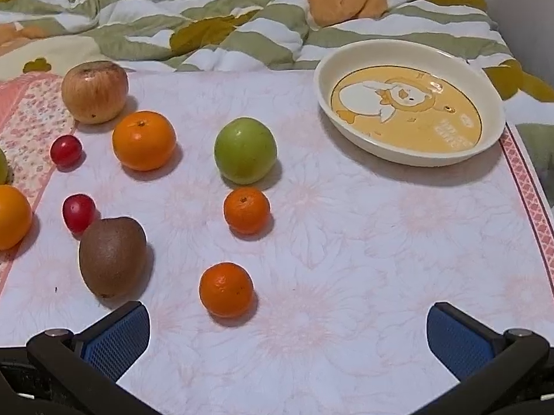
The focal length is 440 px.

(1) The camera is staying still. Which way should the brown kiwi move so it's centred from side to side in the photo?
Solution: right
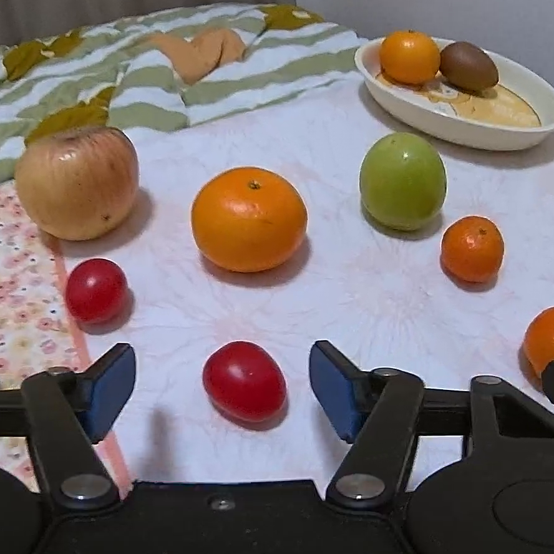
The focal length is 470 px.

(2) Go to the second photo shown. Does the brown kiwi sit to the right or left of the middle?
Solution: right
